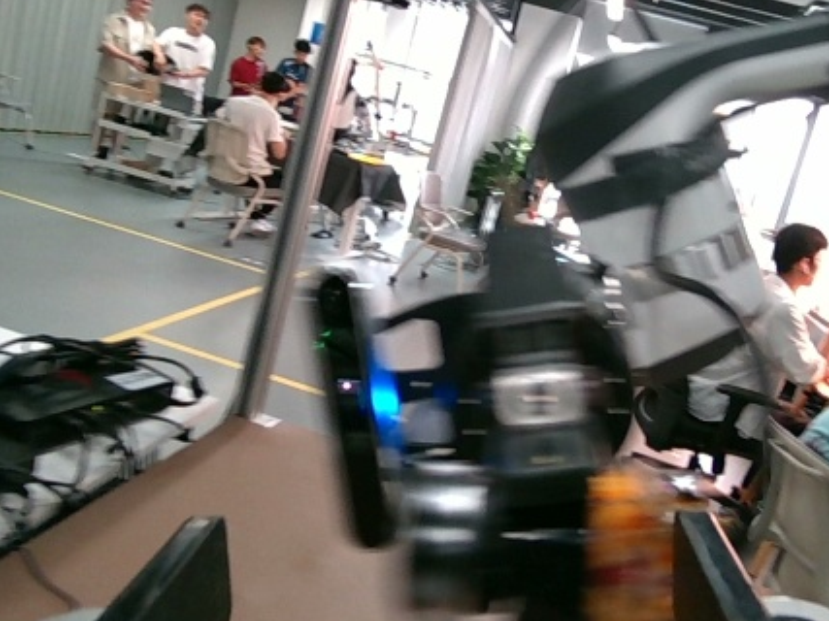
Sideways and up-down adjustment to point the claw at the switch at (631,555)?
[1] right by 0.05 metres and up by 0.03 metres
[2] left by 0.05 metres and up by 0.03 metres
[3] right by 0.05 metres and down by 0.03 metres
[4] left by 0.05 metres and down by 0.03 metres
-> 3
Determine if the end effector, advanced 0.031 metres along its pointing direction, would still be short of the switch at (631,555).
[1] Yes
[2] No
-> 1
